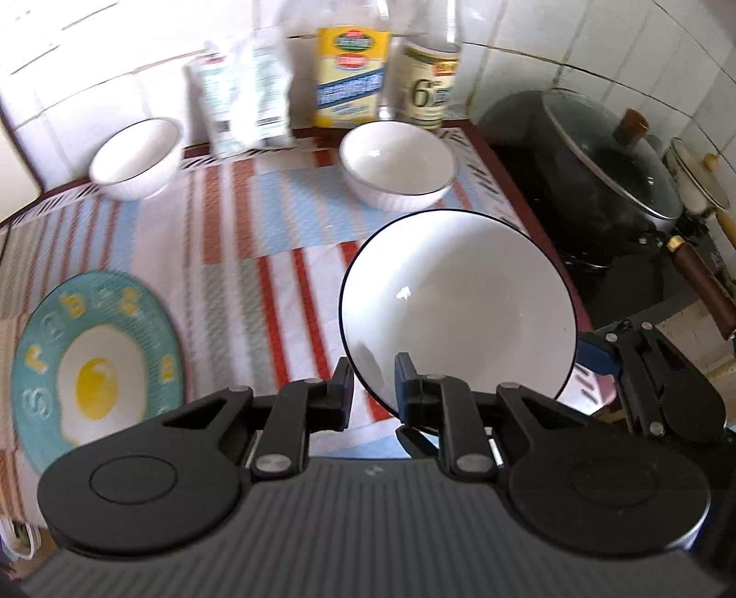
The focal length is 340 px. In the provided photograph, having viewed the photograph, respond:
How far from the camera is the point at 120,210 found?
324mm

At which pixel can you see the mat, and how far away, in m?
[258, 258], 0.317 m

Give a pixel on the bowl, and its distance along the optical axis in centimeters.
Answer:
(458, 304), 18.0 centimeters

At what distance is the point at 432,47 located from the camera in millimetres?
306

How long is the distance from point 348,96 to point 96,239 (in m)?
0.34

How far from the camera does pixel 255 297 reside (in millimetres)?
298

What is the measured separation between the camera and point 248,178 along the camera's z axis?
1.195 ft

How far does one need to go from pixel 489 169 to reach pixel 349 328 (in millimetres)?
368

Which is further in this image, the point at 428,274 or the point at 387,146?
the point at 387,146

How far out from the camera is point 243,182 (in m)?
0.36

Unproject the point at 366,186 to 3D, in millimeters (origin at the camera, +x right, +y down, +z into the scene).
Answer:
(-3, -88, 301)

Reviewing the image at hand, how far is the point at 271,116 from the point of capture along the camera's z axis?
348mm

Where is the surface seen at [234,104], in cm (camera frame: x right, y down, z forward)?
(-15.2, -20.2, 32.5)

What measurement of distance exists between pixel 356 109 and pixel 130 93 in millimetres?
283

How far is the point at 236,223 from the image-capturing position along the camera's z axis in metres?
0.33

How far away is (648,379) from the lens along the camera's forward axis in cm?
12.0

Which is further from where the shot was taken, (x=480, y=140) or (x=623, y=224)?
(x=480, y=140)

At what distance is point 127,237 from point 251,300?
0.18 meters

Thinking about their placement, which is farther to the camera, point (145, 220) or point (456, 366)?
point (145, 220)
